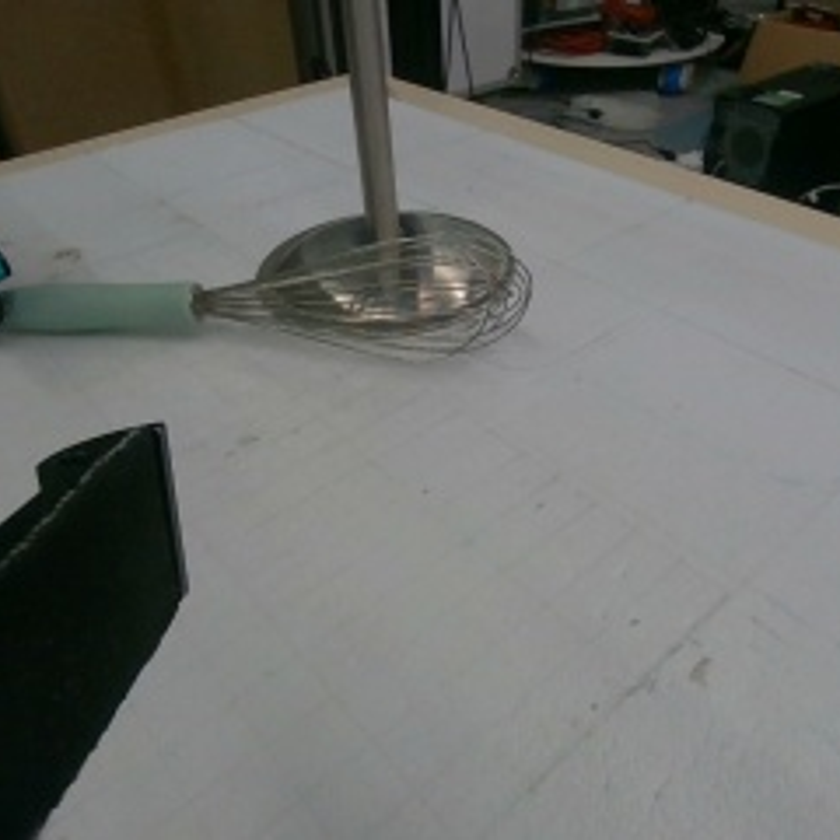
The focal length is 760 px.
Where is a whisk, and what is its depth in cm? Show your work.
Position in the image: (414, 295)
Edge pixels: (1, 294), (530, 294)
Size in pixels = 530 - 1 = 529 px
Actual size ≈ 27.8 cm
Depth = focal length × actual size / size in pixels = 760 × 27.8 / 529 = 39.9 cm
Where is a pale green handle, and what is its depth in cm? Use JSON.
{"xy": [64, 306], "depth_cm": 38.7}
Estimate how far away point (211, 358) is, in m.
0.373
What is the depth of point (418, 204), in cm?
51.3
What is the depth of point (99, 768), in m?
0.212
